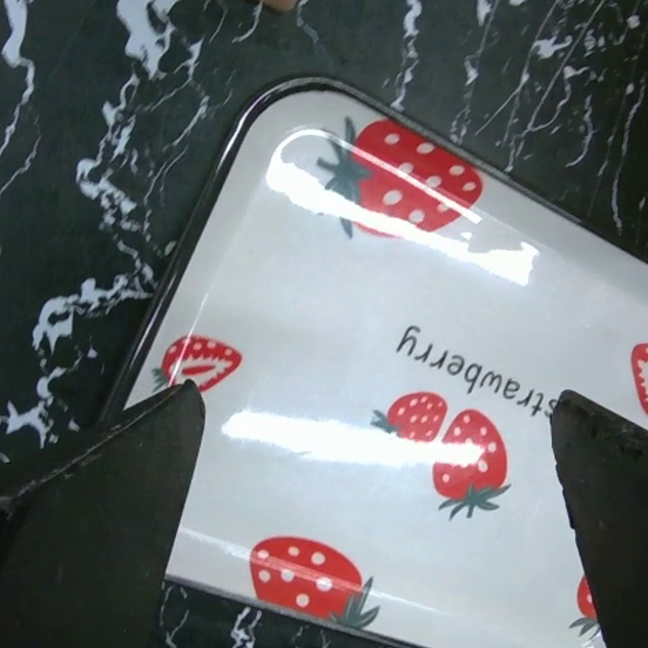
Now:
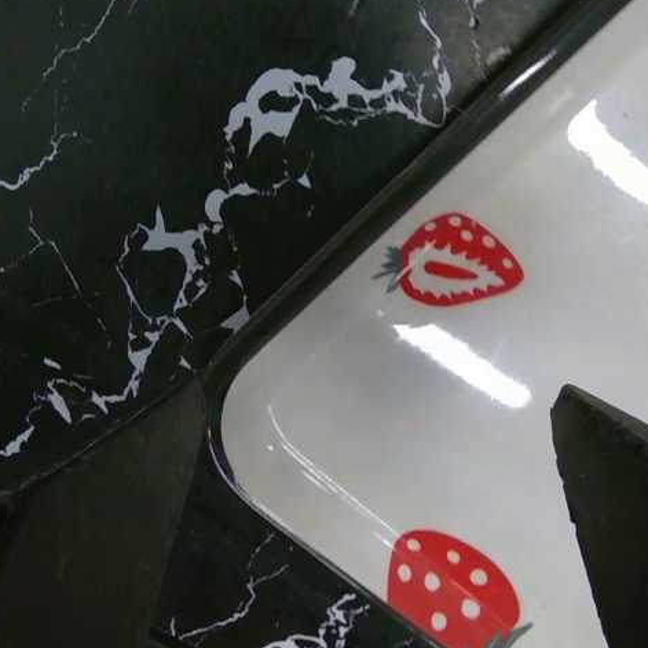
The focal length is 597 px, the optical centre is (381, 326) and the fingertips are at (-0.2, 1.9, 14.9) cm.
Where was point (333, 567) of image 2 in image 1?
[212, 590]
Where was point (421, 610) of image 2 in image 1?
[286, 597]
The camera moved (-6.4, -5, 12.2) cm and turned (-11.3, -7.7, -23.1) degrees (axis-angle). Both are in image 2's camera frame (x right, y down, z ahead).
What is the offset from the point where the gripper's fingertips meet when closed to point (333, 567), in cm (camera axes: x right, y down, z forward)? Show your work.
In image 1: (212, 590)
Lens distortion: small
Corrected for the turn = (212, 590) rotated by (11.3, 7.7, 23.1) degrees = (242, 392)
Shift in y = 392 − 567 = -175 px
Pixels from centre = 392 − 326 = 66 px
Depth = (focal length × move down − pixels from centre × move ahead) / shift = (597 × (-5) − 66 × 12.2) / (-175) = (-2985 − 805.2) / (-175) = -3790.2 / (-175) = 21.7 cm
Right of the camera = (x − centre x) × depth / focal length = (333 − 381) × 21.7 / 597 = -1.7 cm
Down from the camera = (y − centre y) × depth / focal length = (567 − 326) × 21.7 / 597 = 8.8 cm
From the fingertips = (right, down, depth) − fingertips = (-1.7, 8.8, 21.7) − (-0.2, 1.9, 14.9) = (-1.5, 6.9, 6.8) cm
Is that point where the fingertips would close? no
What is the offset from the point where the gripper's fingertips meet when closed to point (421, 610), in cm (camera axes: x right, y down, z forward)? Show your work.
In image 1: (286, 597)
Lens distortion: small
Corrected for the turn = (286, 597) rotated by (11.3, 7.7, 23.1) degrees = (300, 426)
Shift in y = 426 − 610 = -184 px
Pixels from centre = 426 − 326 = 100 px
Depth = (focal length × move down − pixels from centre × move ahead) / shift = (597 × (-5) − 100 × 12.2) / (-184) = (-2985 − 1220) / (-184) = -4205 / (-184) = 22.9 cm
Right of the camera = (x − centre x) × depth / focal length = (421 − 381) × 22.9 / 597 = 1.5 cm
Down from the camera = (y − centre y) × depth / focal length = (610 − 326) × 22.9 / 597 = 10.9 cm
From the fingertips = (right, down, depth) − fingertips = (1.5, 10.9, 22.9) − (-0.2, 1.9, 14.9) = (1.7, 9.0, 8.0) cm
Is that point where the fingertips would close? no
